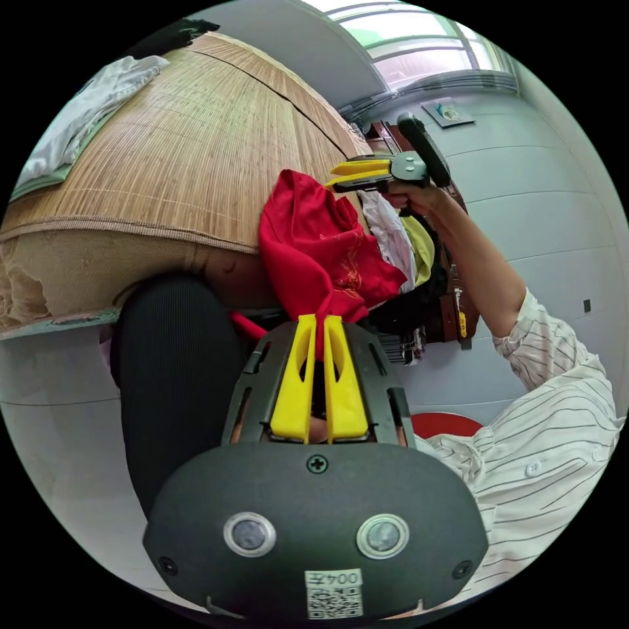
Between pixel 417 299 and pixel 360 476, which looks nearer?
pixel 360 476

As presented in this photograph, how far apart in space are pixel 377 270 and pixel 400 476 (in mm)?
665

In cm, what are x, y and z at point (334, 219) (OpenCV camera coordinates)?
(4.1, -25.4, 43.0)

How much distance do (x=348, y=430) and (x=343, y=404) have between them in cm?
1.1

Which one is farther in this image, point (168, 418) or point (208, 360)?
point (208, 360)

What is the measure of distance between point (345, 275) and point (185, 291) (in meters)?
0.32

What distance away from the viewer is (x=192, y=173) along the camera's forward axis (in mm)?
156

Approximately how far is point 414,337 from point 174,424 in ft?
3.77

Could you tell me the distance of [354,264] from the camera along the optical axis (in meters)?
0.49

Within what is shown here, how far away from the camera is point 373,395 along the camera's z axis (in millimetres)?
71

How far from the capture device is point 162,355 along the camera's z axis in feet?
0.43

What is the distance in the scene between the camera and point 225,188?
19.7 cm

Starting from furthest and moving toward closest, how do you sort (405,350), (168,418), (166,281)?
(405,350)
(166,281)
(168,418)

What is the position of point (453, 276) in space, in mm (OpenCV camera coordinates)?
(979, -308, 1113)

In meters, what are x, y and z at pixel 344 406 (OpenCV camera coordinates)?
(0.010, 0.035, 0.068)

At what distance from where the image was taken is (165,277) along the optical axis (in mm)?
159

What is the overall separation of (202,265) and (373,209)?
2.335ft

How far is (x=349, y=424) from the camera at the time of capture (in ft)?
0.20

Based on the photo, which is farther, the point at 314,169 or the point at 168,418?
the point at 314,169

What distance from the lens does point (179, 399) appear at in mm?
129

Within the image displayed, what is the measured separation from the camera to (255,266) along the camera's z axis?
9.60 inches

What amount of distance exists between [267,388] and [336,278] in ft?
1.11

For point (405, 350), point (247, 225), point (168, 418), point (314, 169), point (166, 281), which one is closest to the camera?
point (168, 418)
